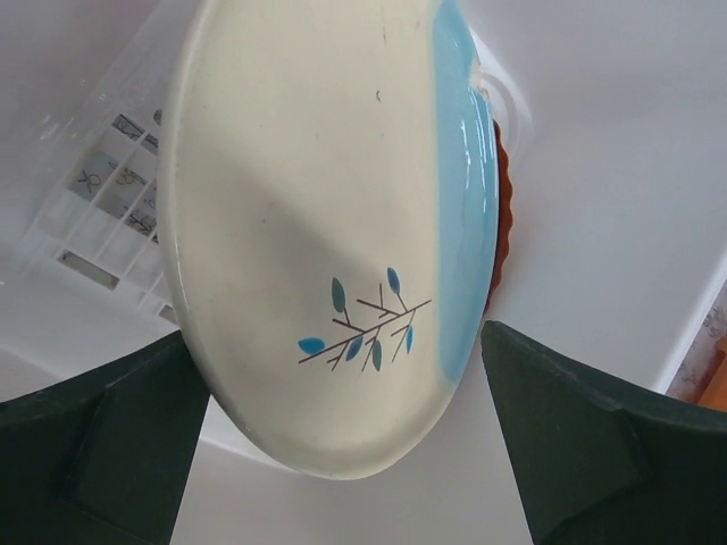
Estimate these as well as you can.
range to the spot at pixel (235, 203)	11.3 cm.
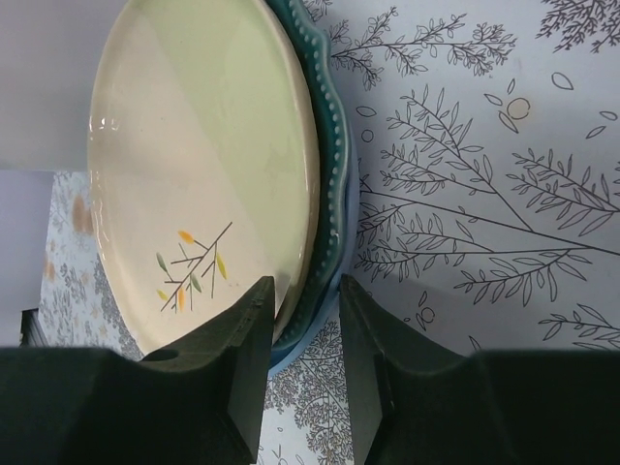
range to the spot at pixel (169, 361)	6.8 cm.
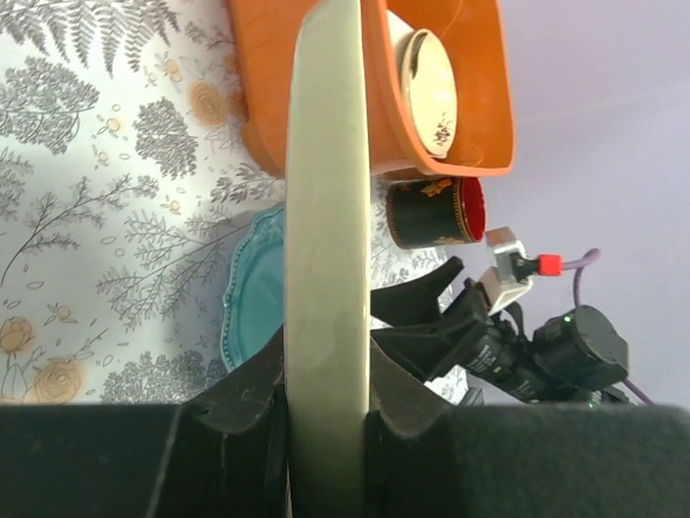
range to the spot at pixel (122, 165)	32.3 cm.
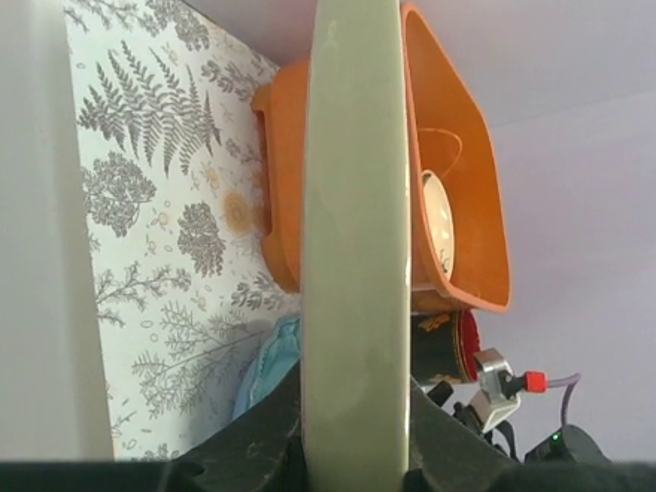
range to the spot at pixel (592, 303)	88.7 cm.
